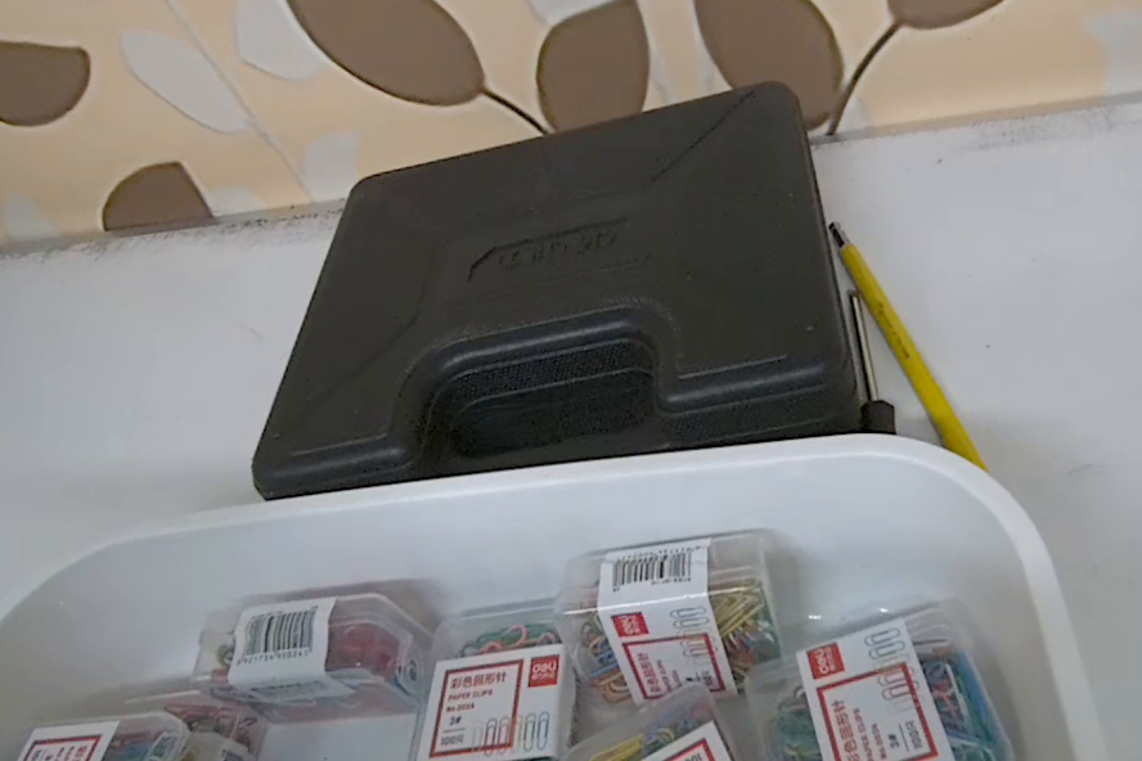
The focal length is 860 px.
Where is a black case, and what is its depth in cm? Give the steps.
Position in the image: (574, 292)
Endpoints: (304, 316), (831, 255)
Size in pixels = √((831 − 304)² + (316 − 255)²) = 531 px
Actual size ≈ 23.1 cm
Depth = focal length × actual size ÷ size in pixels = 860 × 23.1 ÷ 531 = 37.4 cm
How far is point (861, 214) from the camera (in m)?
0.44
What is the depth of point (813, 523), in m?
0.28
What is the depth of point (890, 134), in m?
0.50
